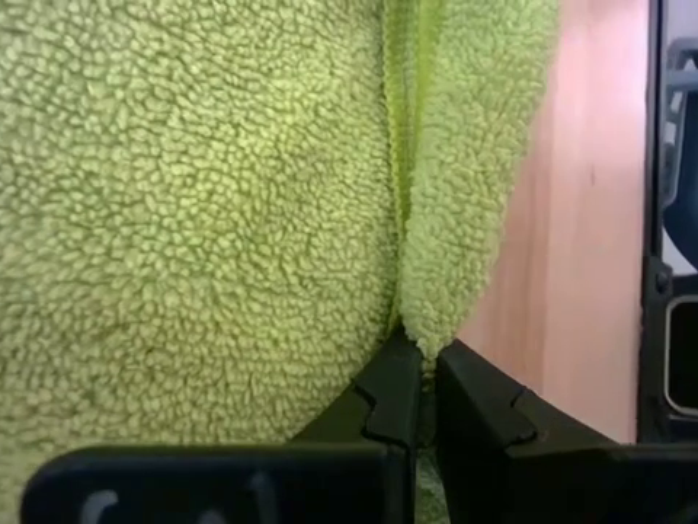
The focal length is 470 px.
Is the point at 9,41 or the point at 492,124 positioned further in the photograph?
the point at 492,124

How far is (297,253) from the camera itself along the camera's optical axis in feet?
0.311

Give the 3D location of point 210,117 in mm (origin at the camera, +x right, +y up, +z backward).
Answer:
(-25, 26, -86)

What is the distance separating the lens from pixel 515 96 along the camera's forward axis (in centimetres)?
10.7

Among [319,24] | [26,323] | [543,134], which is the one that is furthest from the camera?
[543,134]

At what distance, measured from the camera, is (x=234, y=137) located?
8.8cm

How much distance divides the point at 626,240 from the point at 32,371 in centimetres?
18.4

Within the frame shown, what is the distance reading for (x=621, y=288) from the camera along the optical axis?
17.0 centimetres

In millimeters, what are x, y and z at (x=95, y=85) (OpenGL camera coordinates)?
(-40, 28, -77)

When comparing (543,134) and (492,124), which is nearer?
(492,124)

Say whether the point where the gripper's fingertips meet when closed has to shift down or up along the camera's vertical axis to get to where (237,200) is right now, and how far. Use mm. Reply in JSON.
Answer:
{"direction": "up", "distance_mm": 32}

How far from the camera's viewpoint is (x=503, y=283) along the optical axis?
0.433ft

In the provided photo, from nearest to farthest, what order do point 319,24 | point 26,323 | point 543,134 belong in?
point 26,323 < point 319,24 < point 543,134

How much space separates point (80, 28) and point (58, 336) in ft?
0.158

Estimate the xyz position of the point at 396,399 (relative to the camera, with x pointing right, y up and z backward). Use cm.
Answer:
(0.7, -2.1, -7.0)

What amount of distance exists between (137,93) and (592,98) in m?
0.151

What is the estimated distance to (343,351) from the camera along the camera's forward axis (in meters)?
0.101

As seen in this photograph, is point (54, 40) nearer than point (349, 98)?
Yes

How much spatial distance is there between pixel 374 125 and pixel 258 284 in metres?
0.047

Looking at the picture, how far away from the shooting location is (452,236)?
0.327ft

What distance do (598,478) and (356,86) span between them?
0.093 m

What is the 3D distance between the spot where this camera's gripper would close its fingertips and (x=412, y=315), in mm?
15

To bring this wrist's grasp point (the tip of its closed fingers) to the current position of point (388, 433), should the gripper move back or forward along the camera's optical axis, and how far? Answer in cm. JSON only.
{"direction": "back", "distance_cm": 4.8}

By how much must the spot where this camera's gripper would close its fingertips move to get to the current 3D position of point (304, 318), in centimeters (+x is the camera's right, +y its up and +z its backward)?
(-2.6, 0.9, 1.3)

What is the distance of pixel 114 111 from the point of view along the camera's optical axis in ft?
0.255

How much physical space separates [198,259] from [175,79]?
0.031 m

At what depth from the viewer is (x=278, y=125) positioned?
0.094 metres
